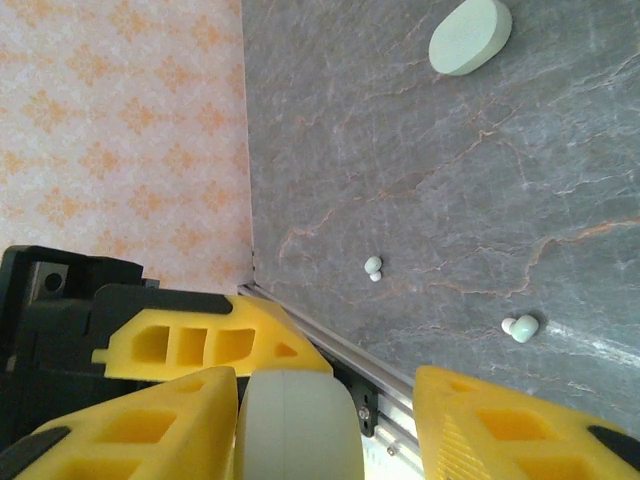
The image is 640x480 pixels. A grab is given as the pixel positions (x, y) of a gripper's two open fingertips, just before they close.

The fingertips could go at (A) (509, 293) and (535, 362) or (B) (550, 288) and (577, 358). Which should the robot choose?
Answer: A

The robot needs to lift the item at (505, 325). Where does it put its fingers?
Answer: [[512, 302], [533, 353]]

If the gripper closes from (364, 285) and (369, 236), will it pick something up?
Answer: No

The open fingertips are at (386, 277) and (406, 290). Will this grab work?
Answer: No

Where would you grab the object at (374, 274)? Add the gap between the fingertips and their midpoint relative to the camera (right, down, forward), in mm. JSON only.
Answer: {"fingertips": [[373, 291], [380, 242]], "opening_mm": 58, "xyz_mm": [57, 34, 423]}

